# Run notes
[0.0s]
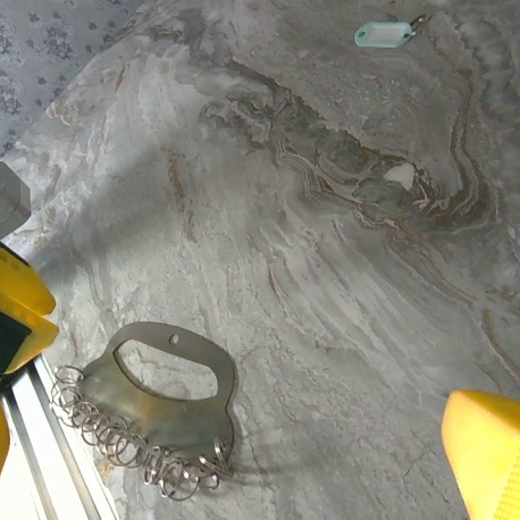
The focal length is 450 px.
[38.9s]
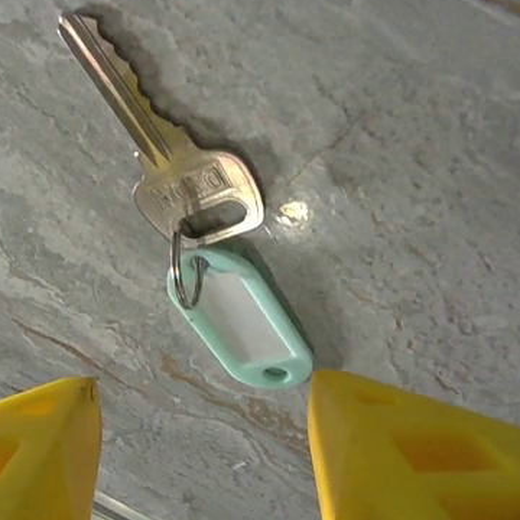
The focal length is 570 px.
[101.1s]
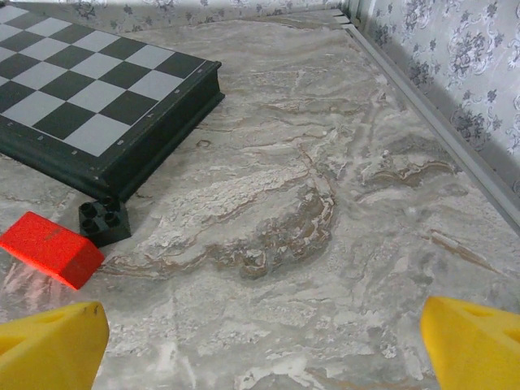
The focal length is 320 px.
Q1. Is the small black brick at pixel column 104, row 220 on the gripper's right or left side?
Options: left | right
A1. left

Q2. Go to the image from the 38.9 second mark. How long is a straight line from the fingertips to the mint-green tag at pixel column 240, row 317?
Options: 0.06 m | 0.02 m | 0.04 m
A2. 0.04 m

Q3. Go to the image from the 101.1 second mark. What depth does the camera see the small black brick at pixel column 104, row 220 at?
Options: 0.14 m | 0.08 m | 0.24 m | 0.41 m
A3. 0.24 m

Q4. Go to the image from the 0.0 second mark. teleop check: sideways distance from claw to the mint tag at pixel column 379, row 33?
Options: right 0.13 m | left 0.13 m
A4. right 0.13 m

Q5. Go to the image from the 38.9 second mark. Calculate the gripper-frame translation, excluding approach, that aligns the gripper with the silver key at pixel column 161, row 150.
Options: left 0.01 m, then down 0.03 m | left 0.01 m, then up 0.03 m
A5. left 0.01 m, then up 0.03 m

